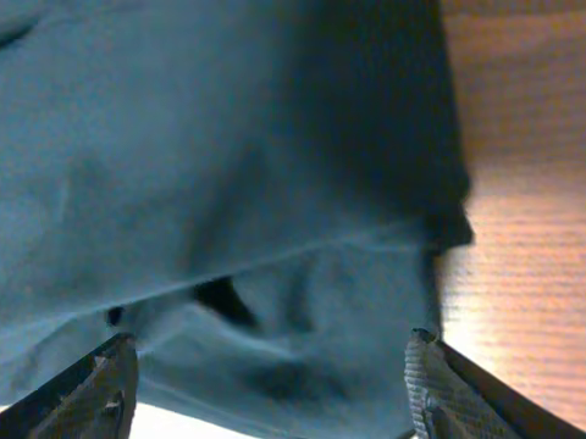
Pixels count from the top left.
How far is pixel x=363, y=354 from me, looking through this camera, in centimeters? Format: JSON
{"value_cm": 15.8}
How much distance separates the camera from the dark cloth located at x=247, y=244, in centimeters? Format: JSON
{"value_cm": 15.2}
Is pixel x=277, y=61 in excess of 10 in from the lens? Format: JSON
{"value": false}
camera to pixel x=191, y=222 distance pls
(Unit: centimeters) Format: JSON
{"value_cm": 15.7}
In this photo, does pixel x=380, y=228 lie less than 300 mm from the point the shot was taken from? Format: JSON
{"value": true}
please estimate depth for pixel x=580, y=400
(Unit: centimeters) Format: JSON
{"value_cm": 14.9}
